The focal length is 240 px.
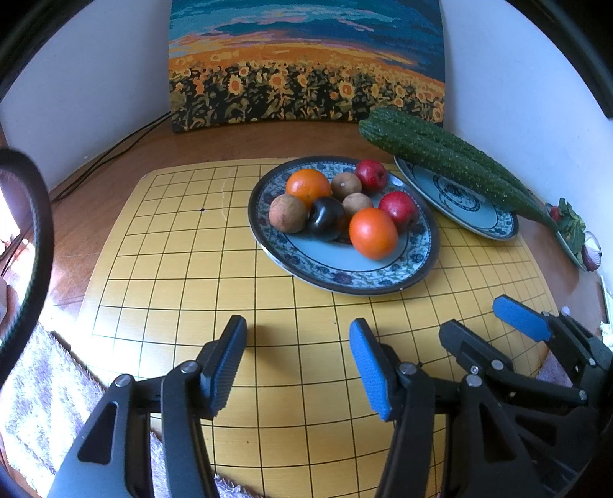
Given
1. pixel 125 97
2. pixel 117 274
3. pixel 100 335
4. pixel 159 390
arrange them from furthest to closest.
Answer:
1. pixel 125 97
2. pixel 117 274
3. pixel 100 335
4. pixel 159 390

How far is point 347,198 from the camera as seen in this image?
6.37 inches

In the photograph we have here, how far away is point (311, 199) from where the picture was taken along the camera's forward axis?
0.511 feet

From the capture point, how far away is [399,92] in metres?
0.301

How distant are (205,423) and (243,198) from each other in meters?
0.168

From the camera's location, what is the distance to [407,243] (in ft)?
0.537

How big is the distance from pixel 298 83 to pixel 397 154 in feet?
0.659

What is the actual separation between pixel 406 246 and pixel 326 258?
6.4 cm

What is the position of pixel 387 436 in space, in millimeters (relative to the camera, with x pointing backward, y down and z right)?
(-91, 92, 48)

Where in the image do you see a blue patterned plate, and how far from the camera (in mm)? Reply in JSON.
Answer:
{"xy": [398, 275], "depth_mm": 142}

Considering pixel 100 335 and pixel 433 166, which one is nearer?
pixel 100 335

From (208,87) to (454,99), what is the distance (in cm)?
49.7

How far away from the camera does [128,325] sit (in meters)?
0.118

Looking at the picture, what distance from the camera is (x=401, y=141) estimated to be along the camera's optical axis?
0.632 ft

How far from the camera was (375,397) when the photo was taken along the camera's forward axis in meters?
0.072

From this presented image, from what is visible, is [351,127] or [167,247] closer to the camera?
[167,247]

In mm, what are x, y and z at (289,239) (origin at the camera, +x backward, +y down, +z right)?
(-159, -14, -4)

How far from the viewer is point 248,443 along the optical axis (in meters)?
0.088

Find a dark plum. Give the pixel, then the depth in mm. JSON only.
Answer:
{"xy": [326, 218], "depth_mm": 144}
